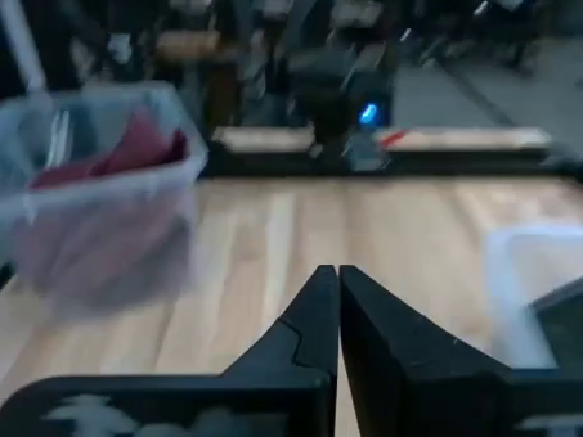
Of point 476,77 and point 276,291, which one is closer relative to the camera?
point 276,291

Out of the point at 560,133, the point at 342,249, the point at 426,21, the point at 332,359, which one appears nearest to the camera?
the point at 332,359

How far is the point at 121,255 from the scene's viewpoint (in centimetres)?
37.8

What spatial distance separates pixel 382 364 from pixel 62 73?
595 millimetres

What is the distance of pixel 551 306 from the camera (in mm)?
261

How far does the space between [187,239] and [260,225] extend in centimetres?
15.3

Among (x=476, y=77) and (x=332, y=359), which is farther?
(x=476, y=77)

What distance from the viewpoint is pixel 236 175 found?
2.058ft

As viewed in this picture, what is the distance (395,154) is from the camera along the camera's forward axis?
2.184 feet

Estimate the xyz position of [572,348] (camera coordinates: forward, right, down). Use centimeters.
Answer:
(26.6, 18.3, 8.5)

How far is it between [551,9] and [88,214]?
5.57 m

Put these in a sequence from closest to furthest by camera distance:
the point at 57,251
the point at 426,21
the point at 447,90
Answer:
1. the point at 57,251
2. the point at 447,90
3. the point at 426,21

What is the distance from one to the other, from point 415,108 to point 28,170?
339.6 cm

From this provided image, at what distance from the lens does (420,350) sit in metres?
0.06

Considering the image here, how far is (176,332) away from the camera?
39.4 cm

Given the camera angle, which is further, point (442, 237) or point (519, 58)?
point (519, 58)

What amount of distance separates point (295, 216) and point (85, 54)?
13.38 inches

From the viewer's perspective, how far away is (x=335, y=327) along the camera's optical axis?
73mm

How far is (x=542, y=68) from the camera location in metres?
4.46

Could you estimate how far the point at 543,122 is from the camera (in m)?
3.19

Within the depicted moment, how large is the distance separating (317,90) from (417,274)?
0.27 metres

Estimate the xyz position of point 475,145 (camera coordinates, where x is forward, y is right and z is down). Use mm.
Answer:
(711, 317, -125)

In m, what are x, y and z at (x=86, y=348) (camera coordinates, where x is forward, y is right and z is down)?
(0.379, -0.183, 0.117)
